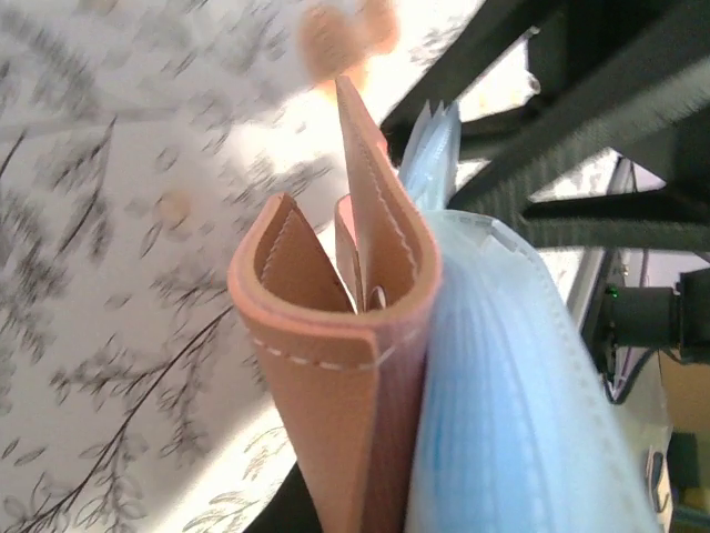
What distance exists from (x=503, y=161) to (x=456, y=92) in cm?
4.2

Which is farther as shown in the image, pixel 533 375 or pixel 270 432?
pixel 270 432

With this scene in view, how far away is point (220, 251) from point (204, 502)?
7.2 cm

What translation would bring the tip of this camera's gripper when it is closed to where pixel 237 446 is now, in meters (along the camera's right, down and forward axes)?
(-0.039, 0.020, 0.051)

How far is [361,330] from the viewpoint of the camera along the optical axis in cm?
5.0

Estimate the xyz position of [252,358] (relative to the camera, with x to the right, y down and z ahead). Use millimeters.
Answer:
(-32, 29, 152)

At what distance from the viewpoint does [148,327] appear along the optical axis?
126 mm

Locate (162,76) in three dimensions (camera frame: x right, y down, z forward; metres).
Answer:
(-0.052, -0.052, 0.131)

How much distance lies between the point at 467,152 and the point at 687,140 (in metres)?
0.06

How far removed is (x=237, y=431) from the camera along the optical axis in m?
0.15

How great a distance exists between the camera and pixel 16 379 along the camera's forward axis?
0.10 meters

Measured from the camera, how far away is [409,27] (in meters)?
0.23

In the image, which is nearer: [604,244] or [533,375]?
[533,375]

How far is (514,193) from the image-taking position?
4.00 inches

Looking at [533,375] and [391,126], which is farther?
[391,126]

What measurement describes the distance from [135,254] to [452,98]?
0.10m

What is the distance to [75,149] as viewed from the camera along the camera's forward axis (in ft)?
0.37

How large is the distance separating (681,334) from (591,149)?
0.44 meters

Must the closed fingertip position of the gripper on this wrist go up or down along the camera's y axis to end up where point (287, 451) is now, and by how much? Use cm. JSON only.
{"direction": "down", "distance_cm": 2.8}

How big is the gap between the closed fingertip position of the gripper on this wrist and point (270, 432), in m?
0.07

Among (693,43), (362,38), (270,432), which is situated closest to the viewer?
(693,43)

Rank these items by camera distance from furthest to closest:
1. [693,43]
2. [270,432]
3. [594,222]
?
[270,432] → [594,222] → [693,43]

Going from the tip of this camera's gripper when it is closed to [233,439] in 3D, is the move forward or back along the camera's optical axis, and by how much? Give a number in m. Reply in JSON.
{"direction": "forward", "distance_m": 0.050}

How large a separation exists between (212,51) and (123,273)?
71 mm

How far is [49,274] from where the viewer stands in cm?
10.8

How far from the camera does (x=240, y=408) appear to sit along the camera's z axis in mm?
147

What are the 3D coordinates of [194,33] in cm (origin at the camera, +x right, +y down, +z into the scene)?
(-4.6, -6.7, 13.9)
